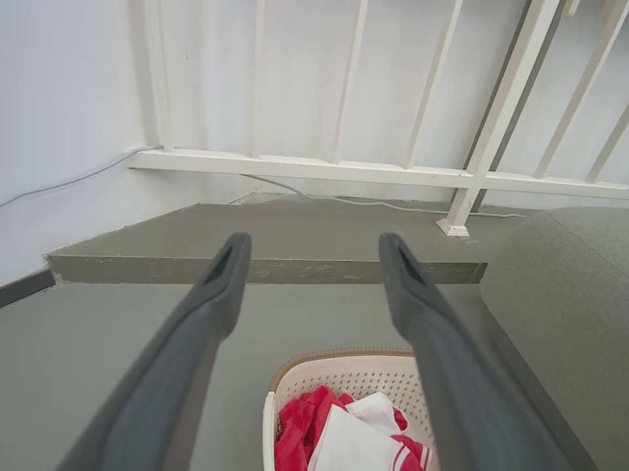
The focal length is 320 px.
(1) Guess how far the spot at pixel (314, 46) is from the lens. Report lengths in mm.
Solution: 846 millimetres
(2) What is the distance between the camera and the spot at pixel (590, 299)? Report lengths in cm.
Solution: 46.1 centimetres
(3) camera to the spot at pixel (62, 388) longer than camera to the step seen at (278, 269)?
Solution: no
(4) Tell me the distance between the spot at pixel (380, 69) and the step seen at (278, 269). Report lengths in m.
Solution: 0.641 metres
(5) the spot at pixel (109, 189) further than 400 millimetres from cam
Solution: yes
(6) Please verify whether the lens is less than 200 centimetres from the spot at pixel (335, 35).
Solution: yes
